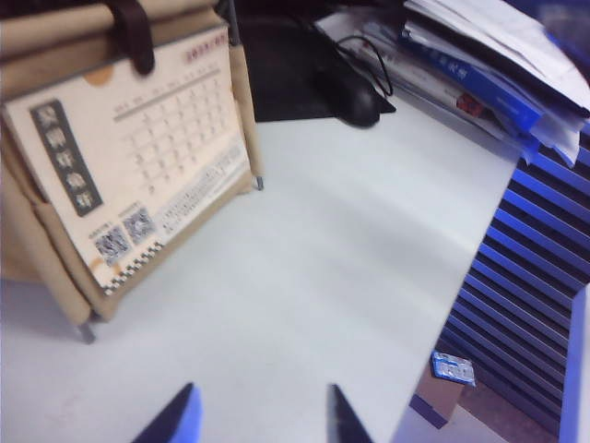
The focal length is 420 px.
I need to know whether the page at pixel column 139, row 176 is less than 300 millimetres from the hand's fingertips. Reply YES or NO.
YES

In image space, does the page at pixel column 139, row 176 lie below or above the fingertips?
above

